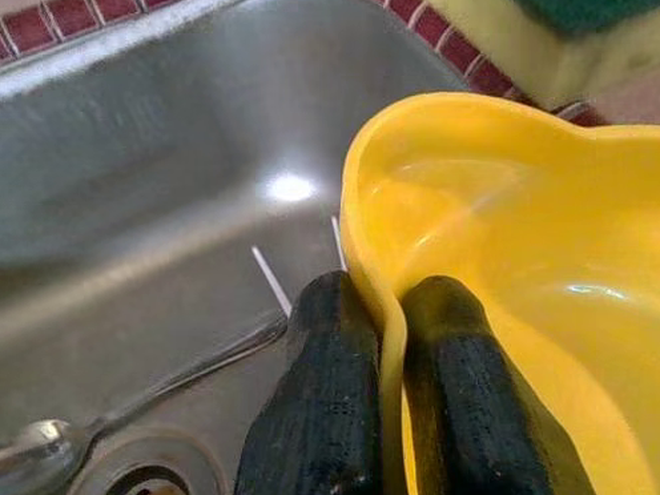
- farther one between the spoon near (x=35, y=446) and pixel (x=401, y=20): spoon near (x=35, y=446)
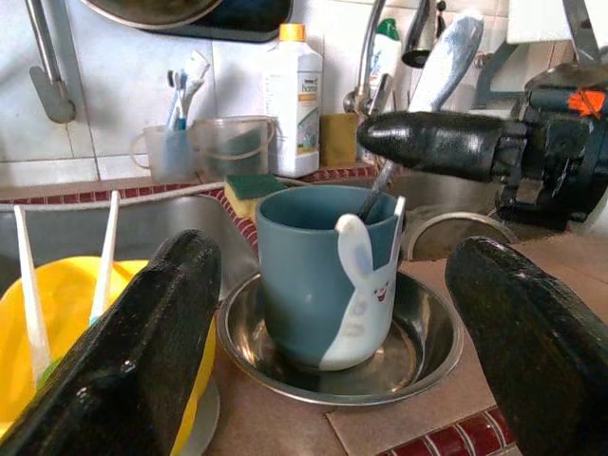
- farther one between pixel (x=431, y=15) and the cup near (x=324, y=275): pixel (x=431, y=15)
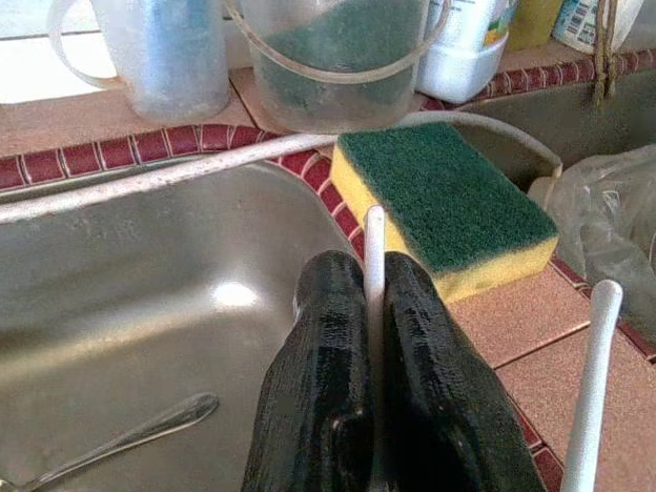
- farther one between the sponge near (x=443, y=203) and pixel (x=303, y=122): pixel (x=303, y=122)
